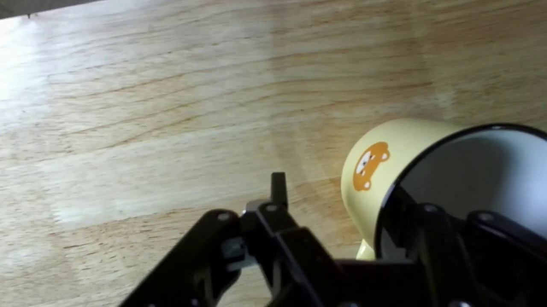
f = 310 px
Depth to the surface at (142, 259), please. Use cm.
about 22.4 cm
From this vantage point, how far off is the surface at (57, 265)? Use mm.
about 222 mm
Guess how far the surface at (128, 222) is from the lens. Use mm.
about 217 mm
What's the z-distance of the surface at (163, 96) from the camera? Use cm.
about 20.1 cm
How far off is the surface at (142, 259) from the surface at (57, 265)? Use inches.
about 2.3 in
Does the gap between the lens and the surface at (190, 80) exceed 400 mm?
no
